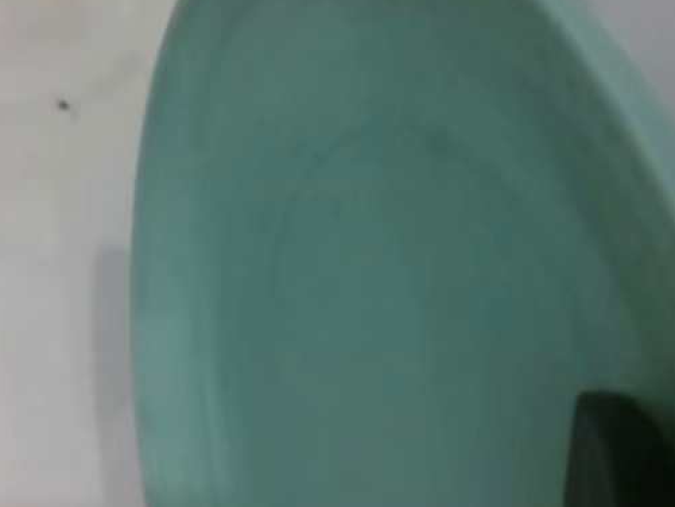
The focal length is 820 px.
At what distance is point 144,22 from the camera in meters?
0.427

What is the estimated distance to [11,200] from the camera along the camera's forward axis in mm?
376

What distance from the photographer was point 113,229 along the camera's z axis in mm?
391

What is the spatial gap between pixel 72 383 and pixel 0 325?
4.0 cm

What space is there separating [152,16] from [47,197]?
0.115 meters

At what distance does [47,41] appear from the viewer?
0.403m

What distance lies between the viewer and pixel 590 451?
11.5cm

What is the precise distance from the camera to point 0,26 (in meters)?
0.395

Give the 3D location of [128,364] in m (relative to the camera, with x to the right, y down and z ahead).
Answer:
(-0.096, 0.051, 0.377)

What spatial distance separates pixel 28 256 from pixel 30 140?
5.6 centimetres

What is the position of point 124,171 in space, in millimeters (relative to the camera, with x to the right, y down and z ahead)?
(-104, -40, 401)

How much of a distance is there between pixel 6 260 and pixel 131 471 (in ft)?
0.358

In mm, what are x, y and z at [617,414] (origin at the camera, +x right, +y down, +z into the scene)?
(39, 22, 115)

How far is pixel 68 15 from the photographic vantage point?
0.411m

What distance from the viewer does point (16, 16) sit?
15.75 inches

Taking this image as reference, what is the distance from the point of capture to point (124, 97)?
0.411 m

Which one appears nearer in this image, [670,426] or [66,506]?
[670,426]

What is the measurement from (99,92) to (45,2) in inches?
2.05

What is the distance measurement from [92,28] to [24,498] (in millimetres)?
226
